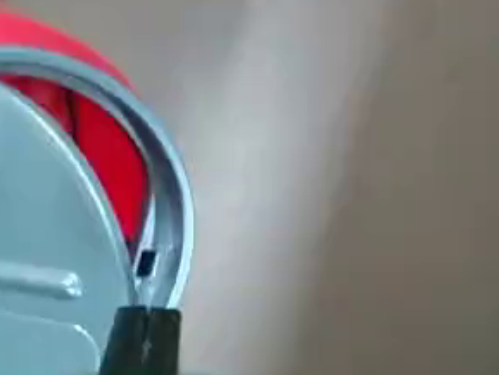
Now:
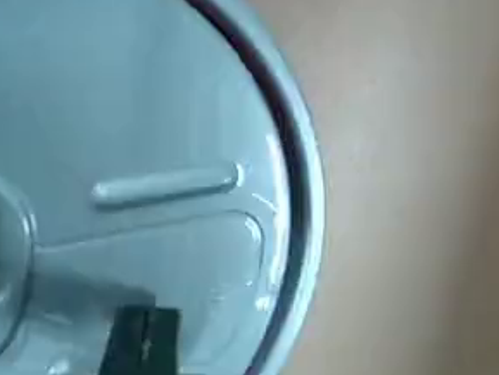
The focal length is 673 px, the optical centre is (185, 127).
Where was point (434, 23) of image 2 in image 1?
[297, 99]
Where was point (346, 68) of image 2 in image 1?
[228, 129]
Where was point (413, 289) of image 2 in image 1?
[271, 304]
